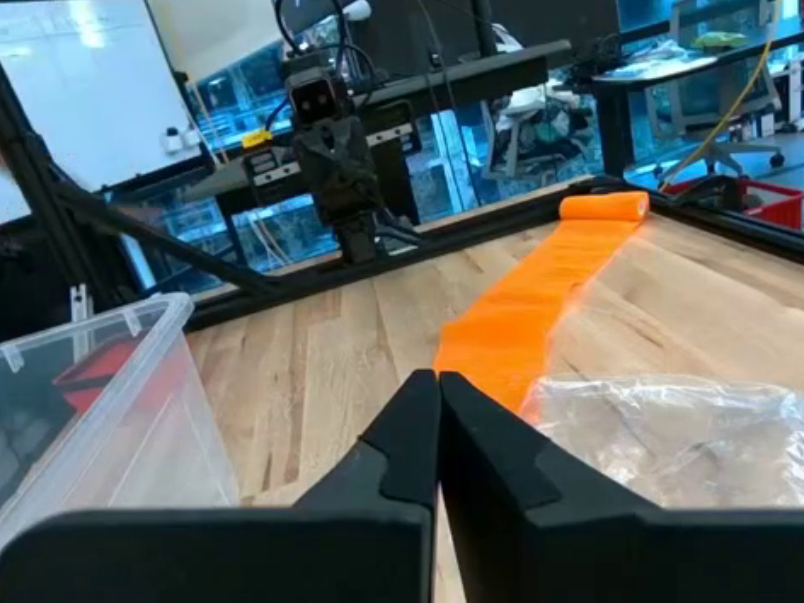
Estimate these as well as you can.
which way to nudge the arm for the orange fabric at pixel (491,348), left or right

right

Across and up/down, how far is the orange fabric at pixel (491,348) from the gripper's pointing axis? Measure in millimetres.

right 81 millimeters, then down 156 millimeters

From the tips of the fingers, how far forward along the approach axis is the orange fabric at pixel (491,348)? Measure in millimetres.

approximately 345 millimeters

